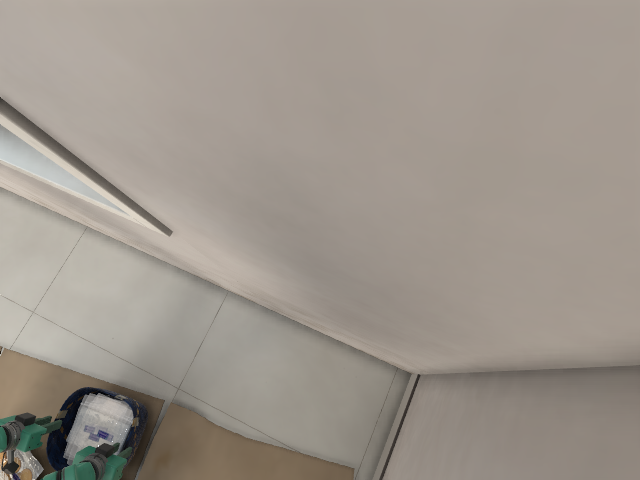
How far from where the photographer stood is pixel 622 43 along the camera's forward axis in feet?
0.25

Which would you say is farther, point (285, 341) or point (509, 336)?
point (285, 341)

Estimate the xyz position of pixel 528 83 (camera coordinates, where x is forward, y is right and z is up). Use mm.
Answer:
(94, 47, 35)

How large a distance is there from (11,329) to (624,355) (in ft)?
5.67

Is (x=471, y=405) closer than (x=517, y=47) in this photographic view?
No

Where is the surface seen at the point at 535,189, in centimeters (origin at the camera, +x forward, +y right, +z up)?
(12.9, 6.7, 1.6)

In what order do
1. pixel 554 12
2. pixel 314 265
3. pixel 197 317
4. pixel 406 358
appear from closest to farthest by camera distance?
pixel 554 12 < pixel 314 265 < pixel 406 358 < pixel 197 317

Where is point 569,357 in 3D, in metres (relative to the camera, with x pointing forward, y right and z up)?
(0.296, 0.177, -0.083)

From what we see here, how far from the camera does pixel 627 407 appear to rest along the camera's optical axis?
0.24m

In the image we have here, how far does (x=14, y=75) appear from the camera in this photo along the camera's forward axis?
0.25 metres

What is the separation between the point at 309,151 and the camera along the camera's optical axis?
0.17 metres

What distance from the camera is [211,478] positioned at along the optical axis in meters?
1.22

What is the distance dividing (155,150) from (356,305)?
1.008 feet

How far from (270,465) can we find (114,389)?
0.55 metres

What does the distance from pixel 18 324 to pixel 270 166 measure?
5.316 ft

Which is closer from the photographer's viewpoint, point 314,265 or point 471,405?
point 314,265

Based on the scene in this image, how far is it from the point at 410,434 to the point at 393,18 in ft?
3.17

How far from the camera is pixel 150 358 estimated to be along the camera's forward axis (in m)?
1.35

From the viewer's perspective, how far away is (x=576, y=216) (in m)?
0.13

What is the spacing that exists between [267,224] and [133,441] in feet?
3.81

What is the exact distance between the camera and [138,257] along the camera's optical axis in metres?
1.47

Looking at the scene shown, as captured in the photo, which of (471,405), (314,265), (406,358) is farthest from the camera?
(406,358)

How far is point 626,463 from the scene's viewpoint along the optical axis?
8.76 inches
